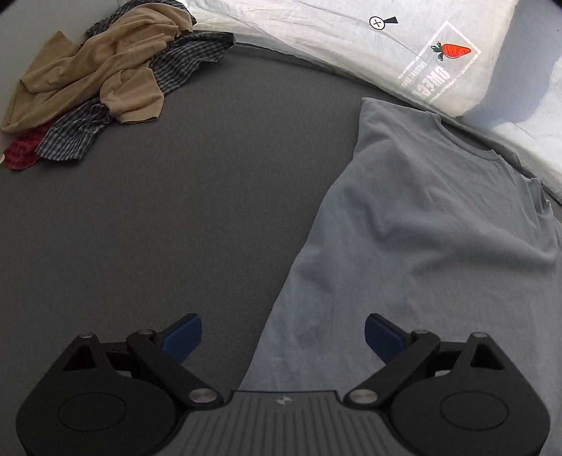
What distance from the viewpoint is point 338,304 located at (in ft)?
0.678

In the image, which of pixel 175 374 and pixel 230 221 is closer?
pixel 175 374

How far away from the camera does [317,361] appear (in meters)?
0.180

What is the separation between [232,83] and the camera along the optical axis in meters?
0.408

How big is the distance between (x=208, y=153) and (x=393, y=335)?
26.9cm

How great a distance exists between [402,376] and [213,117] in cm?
36.4

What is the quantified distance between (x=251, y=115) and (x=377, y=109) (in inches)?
7.33

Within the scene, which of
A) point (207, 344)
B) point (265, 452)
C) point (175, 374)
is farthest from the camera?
point (207, 344)

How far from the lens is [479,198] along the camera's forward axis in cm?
32.7

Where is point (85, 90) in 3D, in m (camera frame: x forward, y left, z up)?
(0.307, 0.306, 0.227)

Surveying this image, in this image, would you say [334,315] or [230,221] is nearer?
[334,315]

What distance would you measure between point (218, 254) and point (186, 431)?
187 mm

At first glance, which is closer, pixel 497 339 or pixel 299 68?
pixel 497 339

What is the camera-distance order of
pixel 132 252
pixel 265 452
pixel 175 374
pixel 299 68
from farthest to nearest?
1. pixel 299 68
2. pixel 132 252
3. pixel 175 374
4. pixel 265 452

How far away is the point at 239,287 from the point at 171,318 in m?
0.060

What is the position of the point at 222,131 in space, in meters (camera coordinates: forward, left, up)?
(0.326, 0.073, 0.123)

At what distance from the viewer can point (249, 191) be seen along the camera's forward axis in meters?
0.271

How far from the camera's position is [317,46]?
44.5 centimetres

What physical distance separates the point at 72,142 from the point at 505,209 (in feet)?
2.147

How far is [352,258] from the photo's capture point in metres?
0.227

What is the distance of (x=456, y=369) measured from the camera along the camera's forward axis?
6.0cm

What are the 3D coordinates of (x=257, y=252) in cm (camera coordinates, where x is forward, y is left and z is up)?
(23.3, 2.0, -2.1)

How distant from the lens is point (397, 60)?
1.340ft
